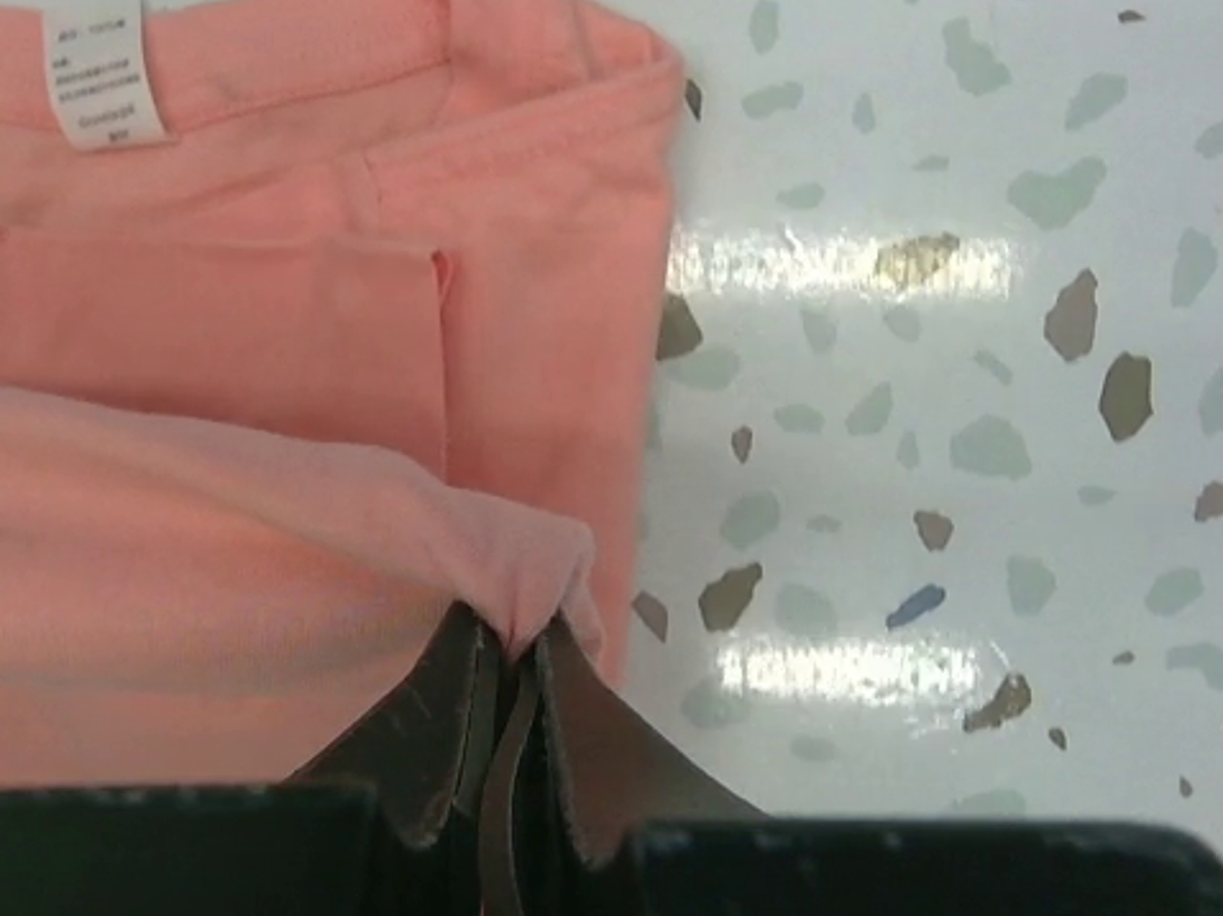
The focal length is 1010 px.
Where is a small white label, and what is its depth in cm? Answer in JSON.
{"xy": [98, 85], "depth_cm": 24.4}
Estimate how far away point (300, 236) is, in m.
0.240
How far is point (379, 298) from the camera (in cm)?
23.5
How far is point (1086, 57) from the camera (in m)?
0.228
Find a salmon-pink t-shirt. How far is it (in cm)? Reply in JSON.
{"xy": [98, 464], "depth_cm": 16.3}
